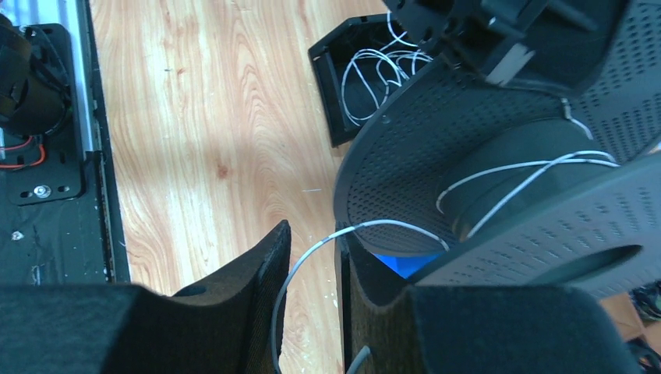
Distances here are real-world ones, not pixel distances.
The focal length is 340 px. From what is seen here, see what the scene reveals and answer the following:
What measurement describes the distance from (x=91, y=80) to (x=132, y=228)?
178 mm

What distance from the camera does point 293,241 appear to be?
0.387 m

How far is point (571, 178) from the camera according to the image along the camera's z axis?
0.134m

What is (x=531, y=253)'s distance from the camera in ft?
0.358

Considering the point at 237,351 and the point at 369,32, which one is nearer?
the point at 237,351

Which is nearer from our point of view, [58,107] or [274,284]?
[274,284]

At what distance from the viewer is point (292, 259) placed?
38.4 centimetres

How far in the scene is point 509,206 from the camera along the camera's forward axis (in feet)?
0.456

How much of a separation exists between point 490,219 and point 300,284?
277mm

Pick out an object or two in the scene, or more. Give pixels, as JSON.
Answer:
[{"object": "white cable", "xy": [387, 221]}]

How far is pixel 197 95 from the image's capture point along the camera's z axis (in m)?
0.396

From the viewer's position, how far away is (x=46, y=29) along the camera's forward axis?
37.5 centimetres

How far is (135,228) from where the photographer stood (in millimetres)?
367

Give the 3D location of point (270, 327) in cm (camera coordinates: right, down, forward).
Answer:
(-1.6, 4.0, 9.3)

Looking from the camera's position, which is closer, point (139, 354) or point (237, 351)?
point (139, 354)

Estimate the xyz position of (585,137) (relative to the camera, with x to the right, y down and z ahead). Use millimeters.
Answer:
(116, -21, 150)

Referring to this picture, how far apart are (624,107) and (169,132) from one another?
0.396 meters

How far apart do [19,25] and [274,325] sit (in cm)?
48.7
